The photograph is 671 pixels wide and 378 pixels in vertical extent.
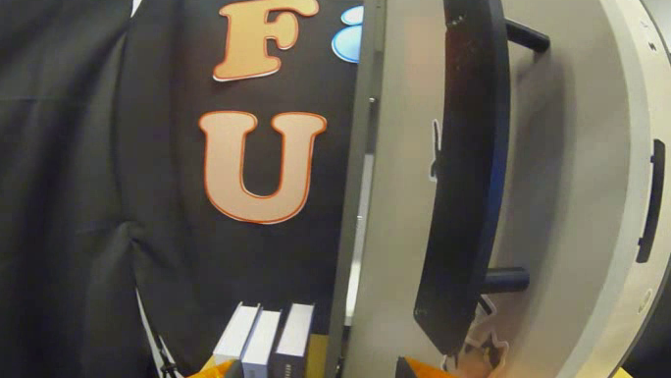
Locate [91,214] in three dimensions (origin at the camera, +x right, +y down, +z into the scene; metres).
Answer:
(-0.604, 0.055, 0.606)

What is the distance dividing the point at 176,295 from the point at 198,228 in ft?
0.827

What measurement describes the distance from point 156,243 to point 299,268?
41.6 centimetres

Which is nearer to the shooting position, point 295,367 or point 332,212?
point 295,367

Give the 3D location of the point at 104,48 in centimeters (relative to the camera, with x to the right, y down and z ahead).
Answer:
(-64.5, -48.0, 62.7)

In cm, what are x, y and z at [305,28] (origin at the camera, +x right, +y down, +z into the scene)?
(-7.5, -49.4, 74.6)

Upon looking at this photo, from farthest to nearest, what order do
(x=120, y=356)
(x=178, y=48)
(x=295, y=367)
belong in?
(x=178, y=48) → (x=120, y=356) → (x=295, y=367)

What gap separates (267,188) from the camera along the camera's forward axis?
77.5 centimetres

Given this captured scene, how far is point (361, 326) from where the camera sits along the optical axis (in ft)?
0.953

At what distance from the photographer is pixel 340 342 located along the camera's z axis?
12.85 inches

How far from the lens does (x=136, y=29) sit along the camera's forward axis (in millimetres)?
728

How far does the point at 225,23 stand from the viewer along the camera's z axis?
0.763 meters

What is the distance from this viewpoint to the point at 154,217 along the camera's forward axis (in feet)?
2.502

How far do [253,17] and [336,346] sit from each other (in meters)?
0.921

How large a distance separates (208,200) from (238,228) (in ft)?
0.394

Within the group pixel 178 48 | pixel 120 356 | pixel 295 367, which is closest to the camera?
pixel 295 367

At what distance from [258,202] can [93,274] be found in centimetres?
49.2

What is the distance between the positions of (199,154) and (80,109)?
36.9 cm

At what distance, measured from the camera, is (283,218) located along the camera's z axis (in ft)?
2.577

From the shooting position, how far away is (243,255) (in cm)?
80.4

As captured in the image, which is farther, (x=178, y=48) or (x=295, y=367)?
(x=178, y=48)

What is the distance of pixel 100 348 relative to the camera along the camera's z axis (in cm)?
54.0

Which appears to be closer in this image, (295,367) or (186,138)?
(295,367)
